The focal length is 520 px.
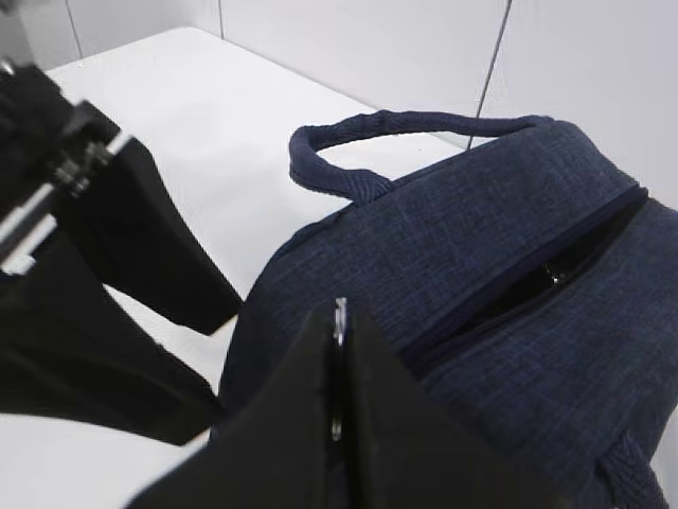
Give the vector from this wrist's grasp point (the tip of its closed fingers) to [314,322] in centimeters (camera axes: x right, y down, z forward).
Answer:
(-0.4, -0.7, -1.4)

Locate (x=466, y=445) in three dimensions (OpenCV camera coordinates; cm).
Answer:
(1.6, 2.7, 6.8)

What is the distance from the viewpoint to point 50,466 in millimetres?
317

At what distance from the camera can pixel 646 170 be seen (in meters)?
0.49

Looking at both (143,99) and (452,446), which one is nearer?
(452,446)

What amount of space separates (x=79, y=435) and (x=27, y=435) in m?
0.03

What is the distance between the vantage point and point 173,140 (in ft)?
1.89

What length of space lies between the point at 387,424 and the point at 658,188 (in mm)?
513

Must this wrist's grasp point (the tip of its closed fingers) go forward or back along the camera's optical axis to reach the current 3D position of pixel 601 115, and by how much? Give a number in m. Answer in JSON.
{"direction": "forward", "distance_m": 0.368}

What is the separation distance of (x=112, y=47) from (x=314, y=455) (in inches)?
39.89

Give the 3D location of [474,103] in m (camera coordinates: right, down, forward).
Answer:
(0.144, -0.143, 0.568)

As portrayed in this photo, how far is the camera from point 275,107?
0.64m

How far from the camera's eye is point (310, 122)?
24.16 inches

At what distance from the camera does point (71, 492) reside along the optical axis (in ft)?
1.01

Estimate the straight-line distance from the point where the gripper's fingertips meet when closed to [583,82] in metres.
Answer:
0.46

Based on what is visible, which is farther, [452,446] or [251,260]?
[251,260]

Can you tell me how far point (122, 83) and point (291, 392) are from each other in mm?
673

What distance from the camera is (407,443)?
0.225 ft

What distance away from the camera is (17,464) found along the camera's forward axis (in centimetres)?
31.6

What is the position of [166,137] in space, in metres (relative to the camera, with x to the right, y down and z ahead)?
(-0.193, -0.108, 0.578)

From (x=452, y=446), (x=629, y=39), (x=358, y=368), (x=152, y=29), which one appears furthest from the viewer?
(x=152, y=29)

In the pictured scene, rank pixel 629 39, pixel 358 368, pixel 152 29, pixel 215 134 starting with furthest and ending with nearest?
pixel 152 29, pixel 215 134, pixel 629 39, pixel 358 368

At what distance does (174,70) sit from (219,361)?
460 millimetres

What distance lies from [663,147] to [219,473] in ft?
1.70

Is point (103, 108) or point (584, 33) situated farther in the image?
point (103, 108)

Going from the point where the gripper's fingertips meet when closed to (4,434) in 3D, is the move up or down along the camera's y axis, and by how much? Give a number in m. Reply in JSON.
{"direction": "down", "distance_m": 0.100}

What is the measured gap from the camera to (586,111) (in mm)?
496
